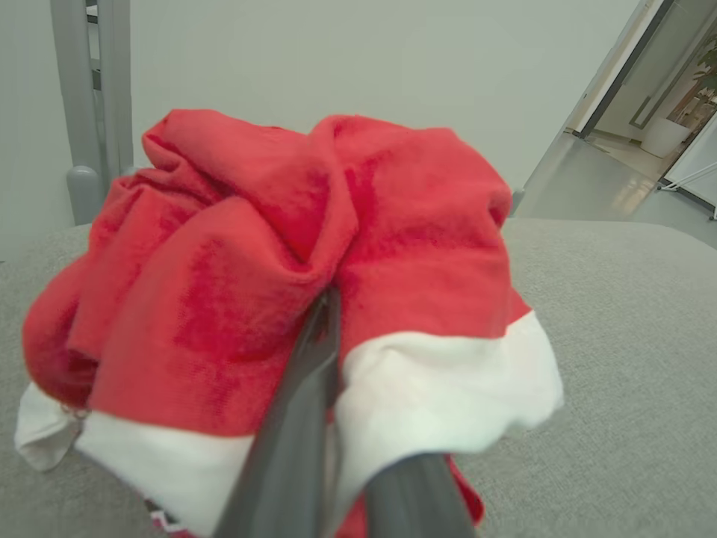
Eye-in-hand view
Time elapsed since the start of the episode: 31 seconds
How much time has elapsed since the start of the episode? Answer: 31 seconds
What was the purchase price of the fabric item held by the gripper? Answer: The photo cannot show this.
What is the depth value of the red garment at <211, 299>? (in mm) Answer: About 80mm.
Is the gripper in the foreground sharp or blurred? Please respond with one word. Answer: Blurred
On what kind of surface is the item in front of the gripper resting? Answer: A grey, fabric-like surface
